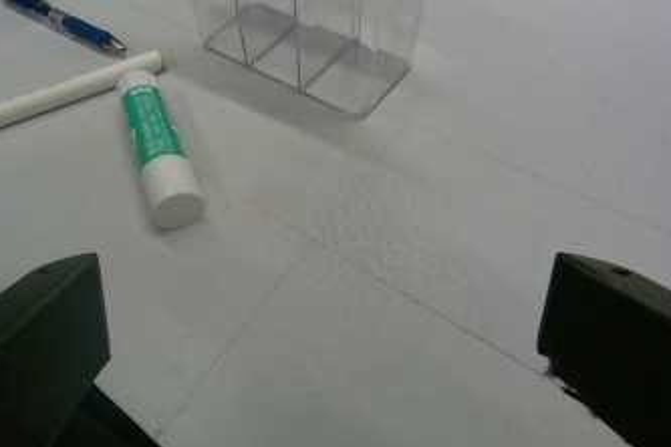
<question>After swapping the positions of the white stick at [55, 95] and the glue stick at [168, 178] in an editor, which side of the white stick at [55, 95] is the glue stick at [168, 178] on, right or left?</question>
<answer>left</answer>
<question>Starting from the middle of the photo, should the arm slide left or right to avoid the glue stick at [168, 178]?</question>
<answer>right</answer>
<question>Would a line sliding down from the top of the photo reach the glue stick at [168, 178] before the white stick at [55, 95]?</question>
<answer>no</answer>
